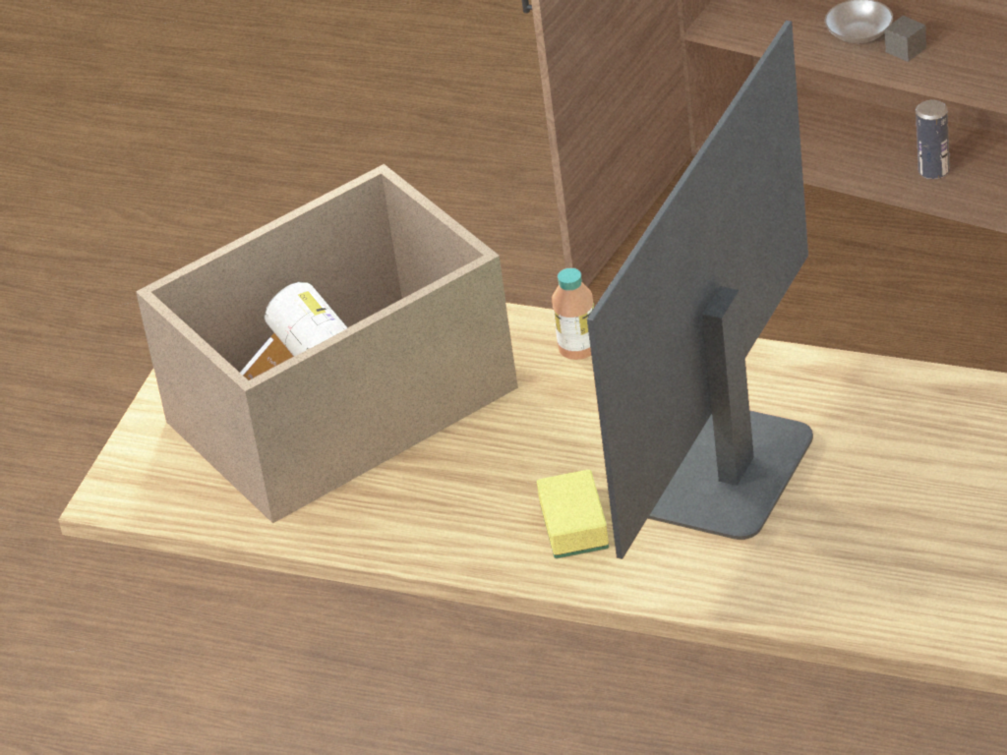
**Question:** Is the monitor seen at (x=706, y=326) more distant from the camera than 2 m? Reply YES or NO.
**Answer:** YES.

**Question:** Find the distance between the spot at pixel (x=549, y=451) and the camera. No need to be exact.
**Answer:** 4.5 m.

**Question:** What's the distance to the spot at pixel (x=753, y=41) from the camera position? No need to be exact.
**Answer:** 5.9 m.

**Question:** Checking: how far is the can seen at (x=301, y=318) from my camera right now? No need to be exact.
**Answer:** 4.4 m.

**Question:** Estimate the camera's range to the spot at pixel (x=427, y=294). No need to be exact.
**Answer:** 4.4 m.

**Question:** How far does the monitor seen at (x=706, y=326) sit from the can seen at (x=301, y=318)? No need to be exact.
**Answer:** 0.5 m.

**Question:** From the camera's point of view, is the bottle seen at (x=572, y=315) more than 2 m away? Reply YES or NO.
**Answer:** YES.

